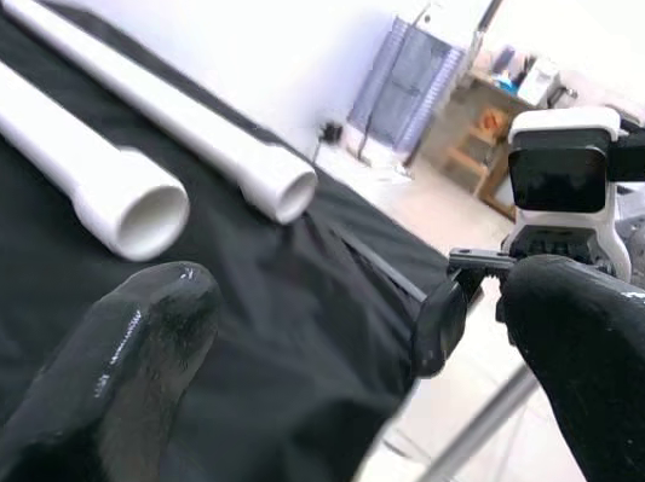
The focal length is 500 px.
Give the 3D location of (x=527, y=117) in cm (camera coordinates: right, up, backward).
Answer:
(10.3, 6.2, -24.6)

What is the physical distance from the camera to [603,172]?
22.8 cm

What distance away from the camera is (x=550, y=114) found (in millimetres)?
242

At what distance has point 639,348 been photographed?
65mm

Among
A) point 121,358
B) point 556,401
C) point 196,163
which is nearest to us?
point 121,358

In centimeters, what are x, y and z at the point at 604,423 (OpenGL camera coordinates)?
(4.1, -2.6, -7.0)

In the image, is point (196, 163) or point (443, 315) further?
point (196, 163)

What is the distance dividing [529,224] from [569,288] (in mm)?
206

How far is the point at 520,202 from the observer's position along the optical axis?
0.263 metres

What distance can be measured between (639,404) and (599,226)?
217 mm

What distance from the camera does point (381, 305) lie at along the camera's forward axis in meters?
0.338

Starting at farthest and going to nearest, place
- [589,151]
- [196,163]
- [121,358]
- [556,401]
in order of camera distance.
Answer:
[196,163] → [589,151] → [556,401] → [121,358]

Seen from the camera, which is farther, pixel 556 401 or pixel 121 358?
pixel 556 401

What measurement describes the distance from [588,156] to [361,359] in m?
0.155

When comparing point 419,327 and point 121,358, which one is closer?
point 121,358

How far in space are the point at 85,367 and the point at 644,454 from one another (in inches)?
2.82

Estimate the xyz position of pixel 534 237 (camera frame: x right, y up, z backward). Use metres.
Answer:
(0.117, 0.002, -0.271)

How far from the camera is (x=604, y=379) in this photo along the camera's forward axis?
7.1cm

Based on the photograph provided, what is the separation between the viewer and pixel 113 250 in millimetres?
260

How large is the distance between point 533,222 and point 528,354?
0.196 meters

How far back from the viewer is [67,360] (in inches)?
2.44

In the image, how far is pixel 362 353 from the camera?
11.05 inches

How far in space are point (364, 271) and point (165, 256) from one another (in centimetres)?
15.6
